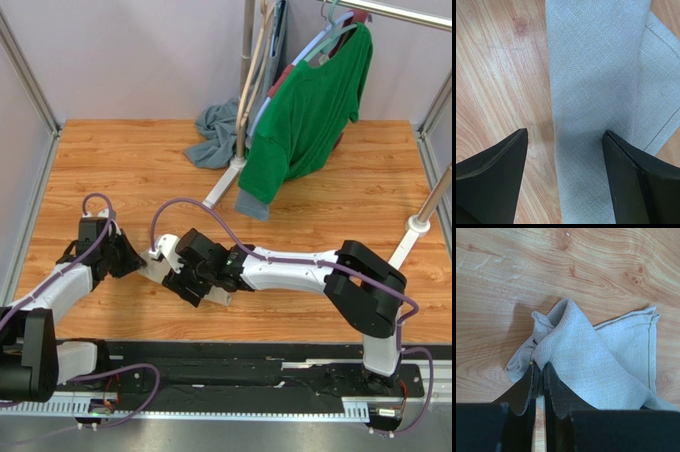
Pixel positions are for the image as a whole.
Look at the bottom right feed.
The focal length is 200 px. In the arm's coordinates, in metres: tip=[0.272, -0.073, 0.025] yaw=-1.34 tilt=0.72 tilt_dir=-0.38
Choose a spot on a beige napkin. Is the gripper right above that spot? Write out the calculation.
Beige napkin: pixel (592, 358)
Where the gripper would land: (530, 358)
Error right in the image ≈ 0.049 m
Error up in the image ≈ -0.002 m
Image right, in the arm's axes = (cos(yaw), sin(yaw)) = (cos(-1.34), sin(-1.34)) = (0.229, -0.973)
Image up, in the arm's axes = (-sin(yaw), cos(yaw)) = (0.973, 0.229)
Move = error right × image right + error up × image up = 0.049 × (0.229, -0.973) + (-0.002) × (0.973, 0.229) = (0.009, -0.048) m
Target = tip + move = (0.272, -0.073) + (0.009, -0.048) = (0.281, -0.121) m
Distance to move = √(0.009² + (-0.048)²) = 0.049 m
Lined up (within 0.02 m)? 0.049 ≥ 0.02, so no
